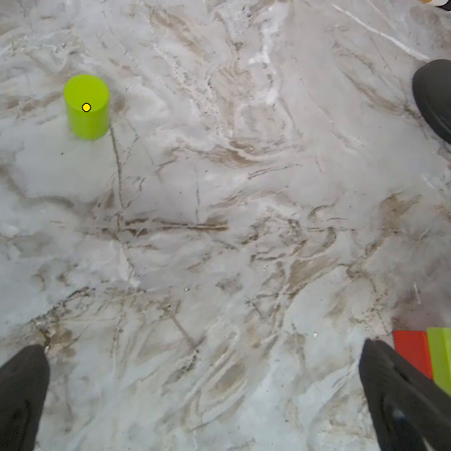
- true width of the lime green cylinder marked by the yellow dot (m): 0.028
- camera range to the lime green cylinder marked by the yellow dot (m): 0.213
